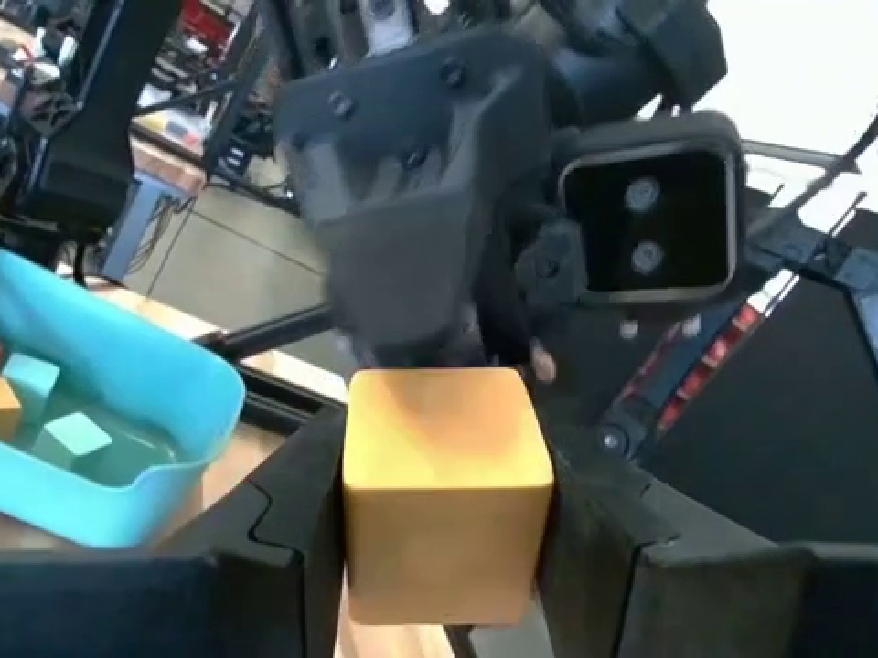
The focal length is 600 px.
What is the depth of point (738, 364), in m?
2.029
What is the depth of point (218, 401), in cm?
41.4
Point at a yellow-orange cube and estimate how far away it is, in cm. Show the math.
Pixel: (447, 483)
Edge pixels: (344, 496), (551, 496)
Apparent size = 551 − 344 = 207 px
Real size ≈ 2.8 cm
Depth = focal length × real size ÷ apparent size = 600 × 2.8 ÷ 207 = 8.1 cm
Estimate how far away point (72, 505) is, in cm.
30.1
